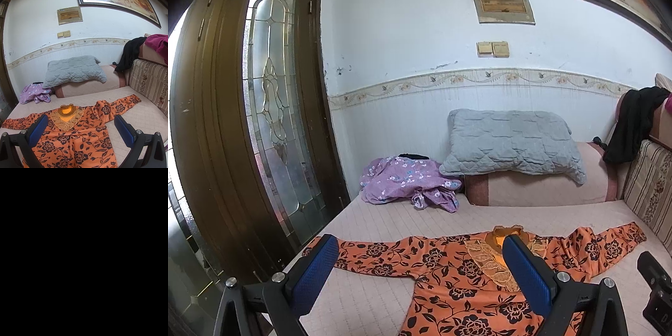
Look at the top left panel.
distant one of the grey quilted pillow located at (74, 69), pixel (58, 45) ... pixel (58, 45)
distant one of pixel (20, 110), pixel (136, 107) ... pixel (20, 110)
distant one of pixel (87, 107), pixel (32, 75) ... pixel (32, 75)
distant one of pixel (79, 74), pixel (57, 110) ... pixel (79, 74)
